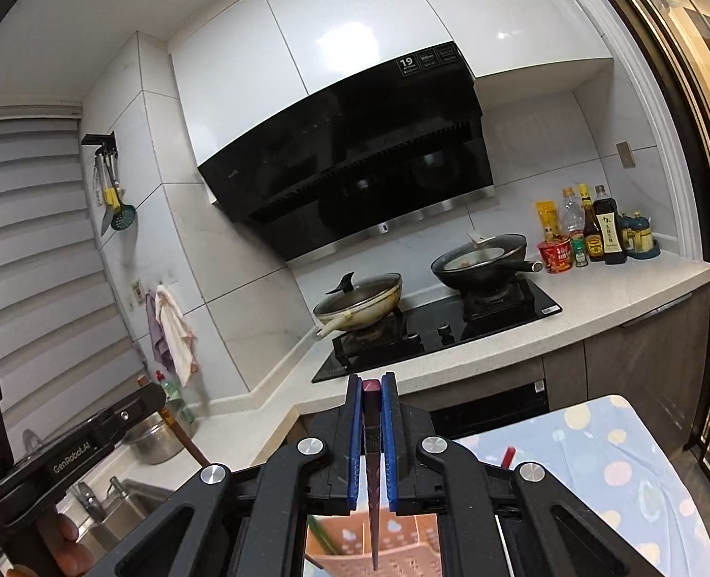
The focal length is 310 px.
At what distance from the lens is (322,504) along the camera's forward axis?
6.4cm

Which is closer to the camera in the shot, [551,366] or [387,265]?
[551,366]

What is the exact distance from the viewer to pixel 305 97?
0.79m

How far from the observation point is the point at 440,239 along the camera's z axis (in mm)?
1216

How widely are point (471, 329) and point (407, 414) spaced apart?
819mm

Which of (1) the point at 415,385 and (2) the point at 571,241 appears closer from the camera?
(1) the point at 415,385

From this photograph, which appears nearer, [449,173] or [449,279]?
[449,279]

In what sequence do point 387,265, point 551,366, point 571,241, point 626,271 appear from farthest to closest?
point 387,265
point 571,241
point 626,271
point 551,366

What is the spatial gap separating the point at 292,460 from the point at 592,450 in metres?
0.52

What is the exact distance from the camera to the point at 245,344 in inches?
37.88

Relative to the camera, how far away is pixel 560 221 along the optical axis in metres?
1.02

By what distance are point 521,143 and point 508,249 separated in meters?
0.54

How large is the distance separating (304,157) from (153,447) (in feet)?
3.28

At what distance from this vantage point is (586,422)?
399mm

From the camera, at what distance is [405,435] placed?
0.08 meters

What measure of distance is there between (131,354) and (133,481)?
497 millimetres

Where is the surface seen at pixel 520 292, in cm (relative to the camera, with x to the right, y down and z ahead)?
(51.7, 0.8, 89.3)

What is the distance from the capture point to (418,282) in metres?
1.28

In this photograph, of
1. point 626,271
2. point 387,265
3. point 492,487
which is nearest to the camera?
point 492,487

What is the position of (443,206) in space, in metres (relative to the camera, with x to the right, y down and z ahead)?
(0.331, -0.311, 1.133)

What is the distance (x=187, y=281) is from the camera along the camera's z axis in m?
0.85

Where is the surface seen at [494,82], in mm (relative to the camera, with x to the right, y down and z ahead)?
(413, -641, 743)

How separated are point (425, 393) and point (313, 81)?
37.15 inches
